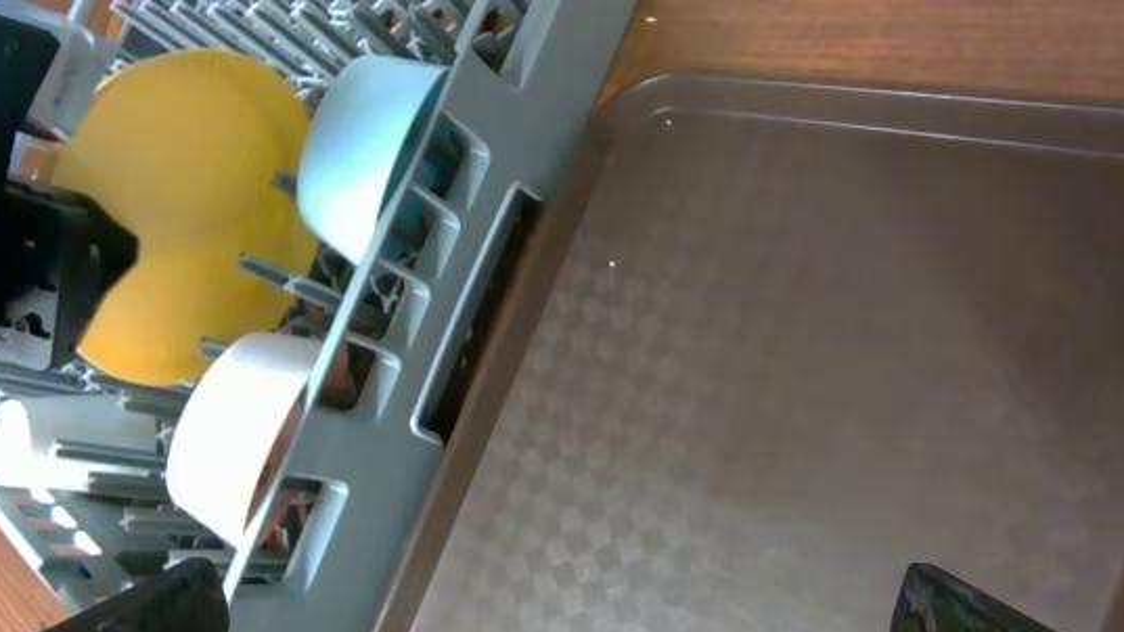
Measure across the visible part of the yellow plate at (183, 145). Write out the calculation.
Actual size ≈ 13.1 cm
Edge pixels: (164, 57), (211, 335)
Apparent size = √((211 - 164)² + (335 - 57)²) = 282 px
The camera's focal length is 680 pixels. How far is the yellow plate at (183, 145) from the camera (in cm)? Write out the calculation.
Distance from the camera = focal length × actual size / apparent size = 680 × 13.1 / 282 = 31.6 cm
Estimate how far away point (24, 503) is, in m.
0.459
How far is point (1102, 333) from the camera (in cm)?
25.3
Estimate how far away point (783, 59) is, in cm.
34.9
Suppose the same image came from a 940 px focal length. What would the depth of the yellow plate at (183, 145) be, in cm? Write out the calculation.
Distance from the camera = focal length × actual size / apparent size = 940 × 13.1 / 282 = 43.7 cm
